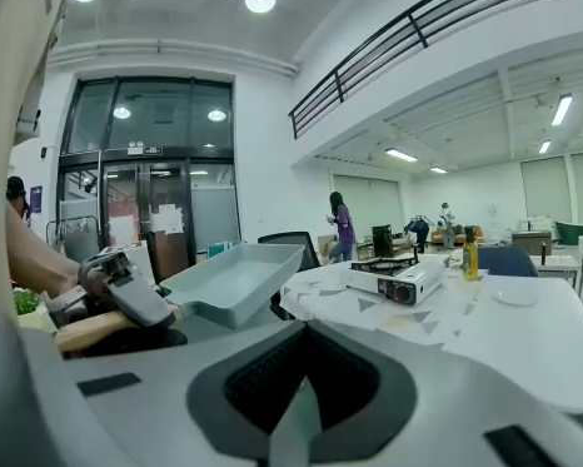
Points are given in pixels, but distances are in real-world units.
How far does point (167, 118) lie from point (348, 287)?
4297mm

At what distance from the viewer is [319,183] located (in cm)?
429.5

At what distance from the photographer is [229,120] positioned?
358.7cm

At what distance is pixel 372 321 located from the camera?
0.454 m

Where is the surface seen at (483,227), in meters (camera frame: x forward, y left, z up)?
(3.763, -5.315, 0.143)

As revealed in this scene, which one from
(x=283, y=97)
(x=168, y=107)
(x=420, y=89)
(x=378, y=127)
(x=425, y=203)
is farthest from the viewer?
(x=425, y=203)

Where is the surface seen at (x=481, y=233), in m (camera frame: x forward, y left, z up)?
(3.766, -5.190, -0.033)

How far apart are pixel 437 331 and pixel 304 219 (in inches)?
149.58

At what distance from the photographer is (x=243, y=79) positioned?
11.191ft

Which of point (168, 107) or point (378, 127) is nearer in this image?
point (378, 127)

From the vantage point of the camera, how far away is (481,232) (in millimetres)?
3759

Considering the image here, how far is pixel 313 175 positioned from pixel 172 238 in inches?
125.66

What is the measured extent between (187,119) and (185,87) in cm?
83.0

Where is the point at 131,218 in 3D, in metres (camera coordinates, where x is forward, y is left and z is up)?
(2.816, 2.802, 0.245)

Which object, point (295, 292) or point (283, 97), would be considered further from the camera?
point (283, 97)

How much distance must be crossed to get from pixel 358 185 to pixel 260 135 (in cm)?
293.8

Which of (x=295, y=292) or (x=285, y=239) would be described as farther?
(x=285, y=239)

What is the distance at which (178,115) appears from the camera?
3116mm

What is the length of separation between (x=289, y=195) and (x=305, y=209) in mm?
480

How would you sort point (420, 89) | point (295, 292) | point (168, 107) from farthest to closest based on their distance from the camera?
point (168, 107), point (420, 89), point (295, 292)

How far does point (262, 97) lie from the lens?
3605 millimetres

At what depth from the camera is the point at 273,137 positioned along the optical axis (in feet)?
12.296

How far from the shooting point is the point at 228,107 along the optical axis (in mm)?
3566
